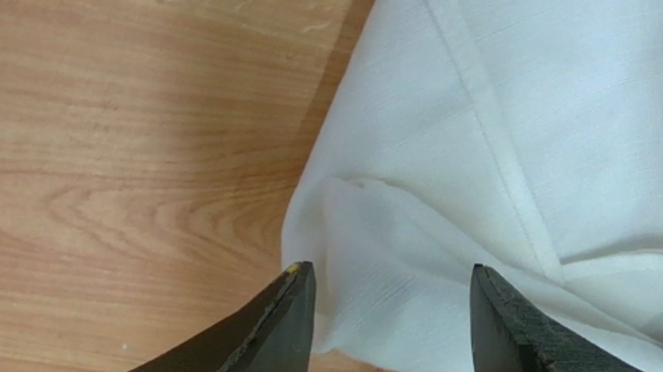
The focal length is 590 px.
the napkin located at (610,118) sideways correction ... right by 3.3 inches
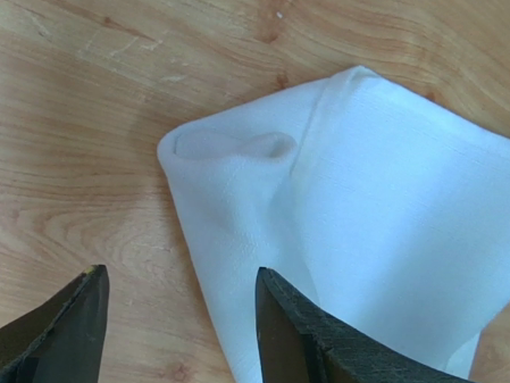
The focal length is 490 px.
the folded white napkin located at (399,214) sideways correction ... right by 4.1 inches
